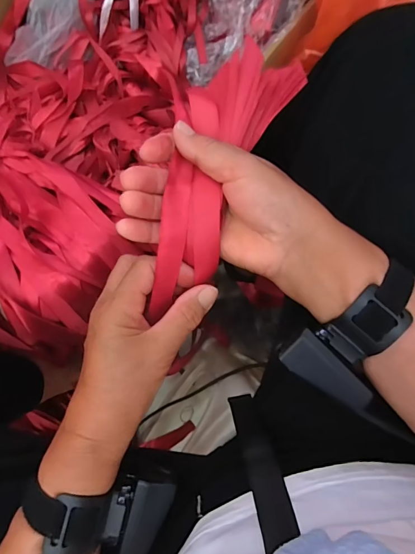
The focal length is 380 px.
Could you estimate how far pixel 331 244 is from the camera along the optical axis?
0.25 m

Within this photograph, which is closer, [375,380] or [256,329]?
[375,380]

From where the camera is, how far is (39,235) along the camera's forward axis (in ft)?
1.34

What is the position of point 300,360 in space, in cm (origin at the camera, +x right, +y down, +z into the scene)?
(6.5, 5.8, 26.2)

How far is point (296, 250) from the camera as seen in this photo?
259 millimetres

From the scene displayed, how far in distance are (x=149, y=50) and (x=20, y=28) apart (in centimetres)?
19.1

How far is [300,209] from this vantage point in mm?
250

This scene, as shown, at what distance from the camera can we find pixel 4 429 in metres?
0.49

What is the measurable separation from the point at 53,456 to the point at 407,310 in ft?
0.84

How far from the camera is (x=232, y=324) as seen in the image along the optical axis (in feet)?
2.15

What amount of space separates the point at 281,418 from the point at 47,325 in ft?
0.89

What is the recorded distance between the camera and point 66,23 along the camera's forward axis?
48.5 centimetres

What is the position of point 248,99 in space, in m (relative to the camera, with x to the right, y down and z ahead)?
(0.030, -0.129, 0.274)

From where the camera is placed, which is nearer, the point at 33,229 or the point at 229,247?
the point at 229,247

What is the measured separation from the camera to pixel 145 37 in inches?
19.23

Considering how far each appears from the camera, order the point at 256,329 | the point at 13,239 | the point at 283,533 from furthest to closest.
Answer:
the point at 256,329 > the point at 13,239 > the point at 283,533

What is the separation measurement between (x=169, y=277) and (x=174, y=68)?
0.33 meters

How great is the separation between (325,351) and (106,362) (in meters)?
0.15

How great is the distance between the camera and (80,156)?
47.1cm

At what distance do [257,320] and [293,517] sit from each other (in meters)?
0.37

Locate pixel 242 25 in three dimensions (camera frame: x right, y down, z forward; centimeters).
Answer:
(4.0, -28.9, 43.2)

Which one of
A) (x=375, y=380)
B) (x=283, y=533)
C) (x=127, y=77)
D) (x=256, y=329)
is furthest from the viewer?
(x=256, y=329)

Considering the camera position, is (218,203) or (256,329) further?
(256,329)
